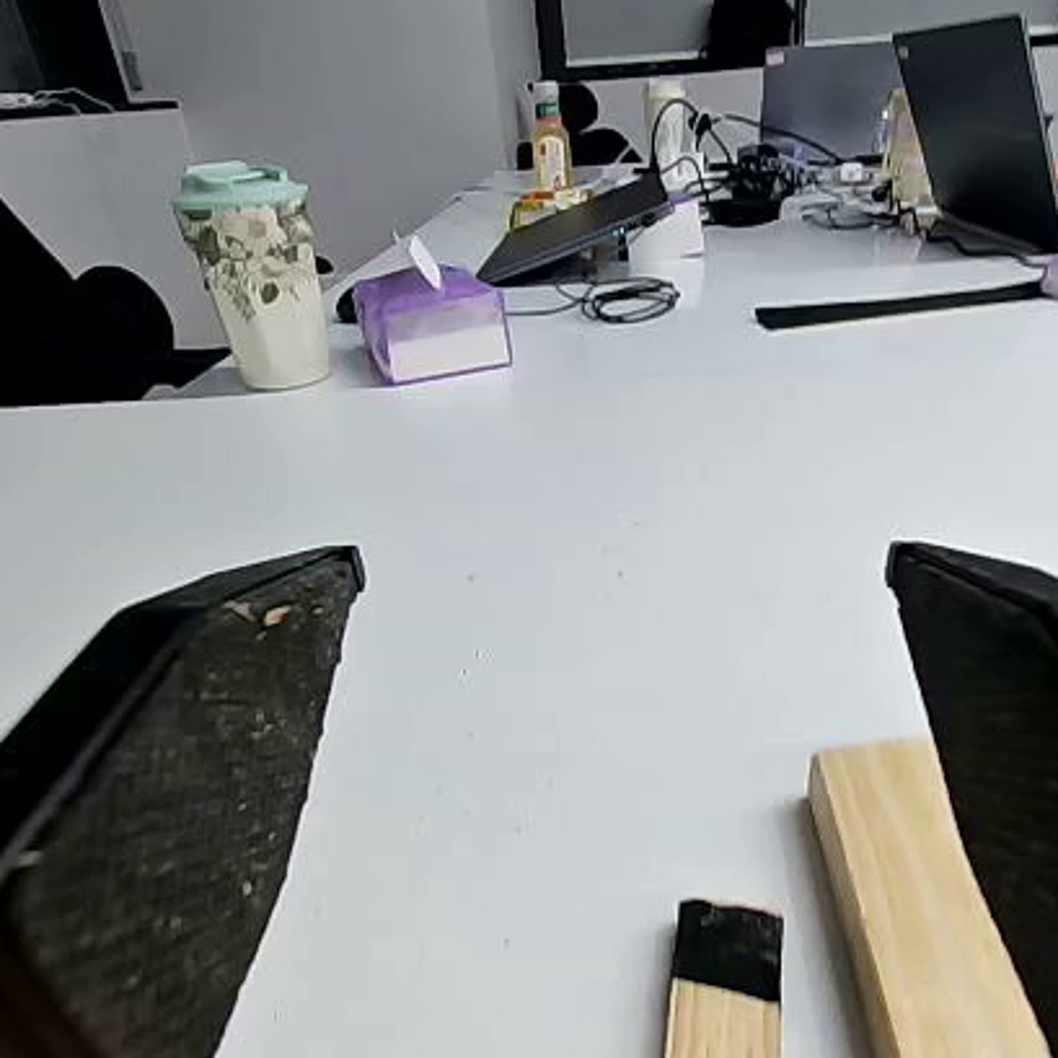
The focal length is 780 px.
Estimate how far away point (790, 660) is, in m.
0.283
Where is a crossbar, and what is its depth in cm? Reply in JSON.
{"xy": [723, 992], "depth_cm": 17.9}
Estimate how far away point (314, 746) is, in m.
0.085
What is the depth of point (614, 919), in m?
0.199
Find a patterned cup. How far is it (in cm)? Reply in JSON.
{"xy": [254, 270], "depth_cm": 50.9}
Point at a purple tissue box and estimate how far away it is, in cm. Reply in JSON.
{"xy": [430, 322], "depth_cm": 54.8}
